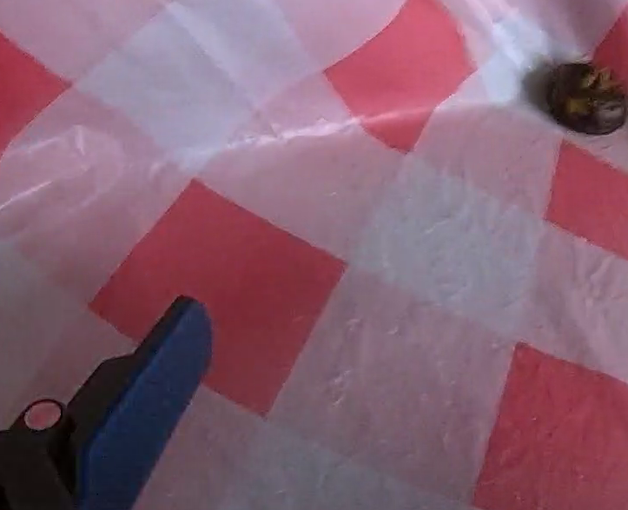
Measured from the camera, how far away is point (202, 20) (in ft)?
0.424

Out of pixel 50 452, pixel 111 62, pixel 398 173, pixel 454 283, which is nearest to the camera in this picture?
pixel 50 452

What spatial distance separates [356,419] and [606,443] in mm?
77

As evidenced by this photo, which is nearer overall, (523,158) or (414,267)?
(414,267)

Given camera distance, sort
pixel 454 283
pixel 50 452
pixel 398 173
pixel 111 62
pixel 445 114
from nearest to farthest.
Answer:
pixel 50 452 → pixel 111 62 → pixel 454 283 → pixel 398 173 → pixel 445 114

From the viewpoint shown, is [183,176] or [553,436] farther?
[183,176]

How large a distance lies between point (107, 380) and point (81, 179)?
8.0cm

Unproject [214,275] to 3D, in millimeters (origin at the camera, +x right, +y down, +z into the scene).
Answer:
(-29, 7, 154)

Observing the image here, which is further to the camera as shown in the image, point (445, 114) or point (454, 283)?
point (445, 114)

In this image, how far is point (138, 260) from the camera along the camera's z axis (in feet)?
0.495

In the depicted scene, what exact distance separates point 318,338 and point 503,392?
5.5 cm

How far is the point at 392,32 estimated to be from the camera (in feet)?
0.551

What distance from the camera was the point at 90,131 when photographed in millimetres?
141

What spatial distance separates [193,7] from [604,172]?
18.4cm

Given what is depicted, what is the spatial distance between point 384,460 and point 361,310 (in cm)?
4.5

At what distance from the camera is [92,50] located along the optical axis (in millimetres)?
119

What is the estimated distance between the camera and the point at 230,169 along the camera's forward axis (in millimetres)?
173

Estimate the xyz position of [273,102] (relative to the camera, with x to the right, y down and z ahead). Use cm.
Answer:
(-1.4, -4.8, 16.7)

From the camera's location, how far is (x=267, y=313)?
150 millimetres

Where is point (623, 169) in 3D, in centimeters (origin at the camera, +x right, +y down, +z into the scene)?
(14.0, -3.5, 21.2)

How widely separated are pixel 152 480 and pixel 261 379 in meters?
0.041

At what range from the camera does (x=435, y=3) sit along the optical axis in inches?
6.97

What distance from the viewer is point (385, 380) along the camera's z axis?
144 millimetres
